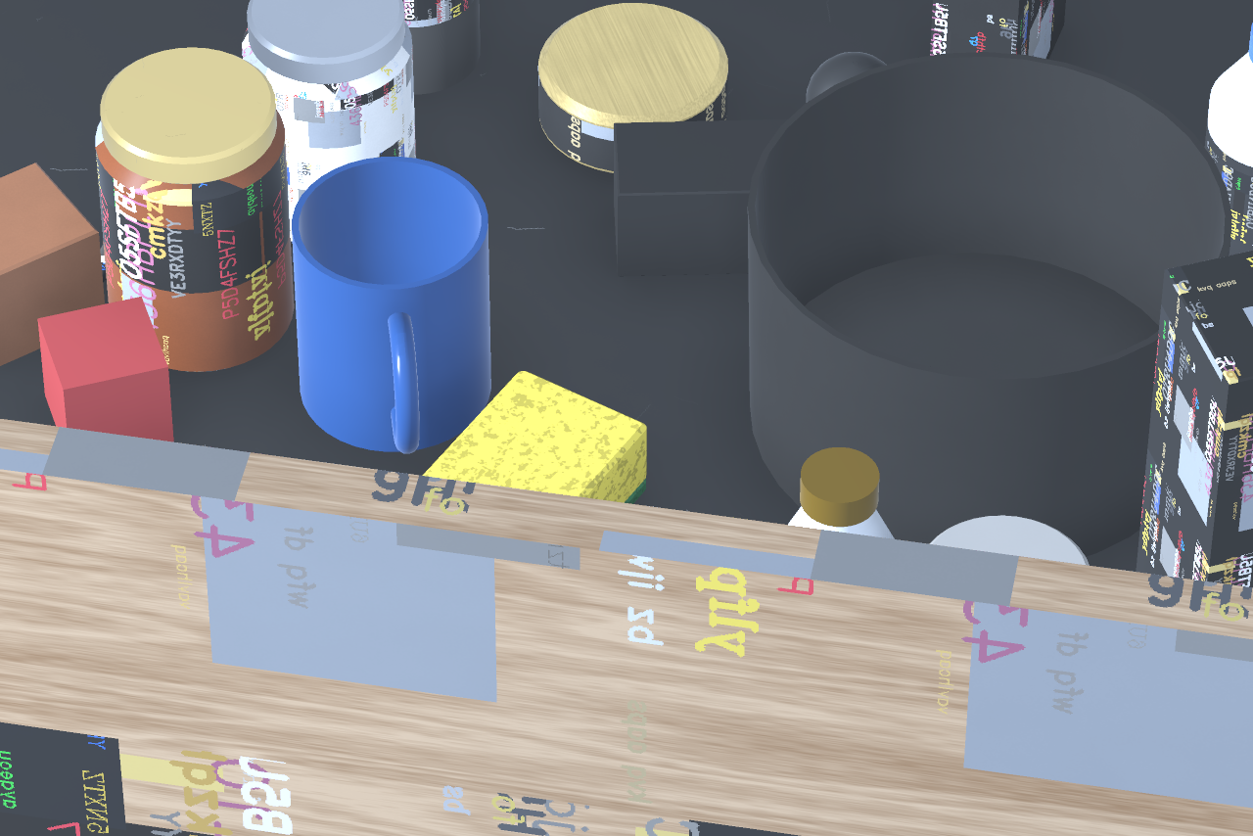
Along the viewing direction, how far away is the jar seen at column 197, row 205?
Answer: 238cm
Find the depth of the pot seen at column 974, row 275.
Answer: 249cm
Tell me the distance from the camera to pixel column 781, row 134.
Answer: 239cm
If I drew a straight line from pixel column 363, row 450 to the pot seen at column 974, row 275, how long would it be?
Answer: 28cm
Tell me: the block seen at column 107, row 371 or pixel column 989, row 555, which is nearer the camera?
Answer: pixel column 989, row 555
In this picture, how far from the camera is the can seen at column 626, row 76?
Answer: 254cm
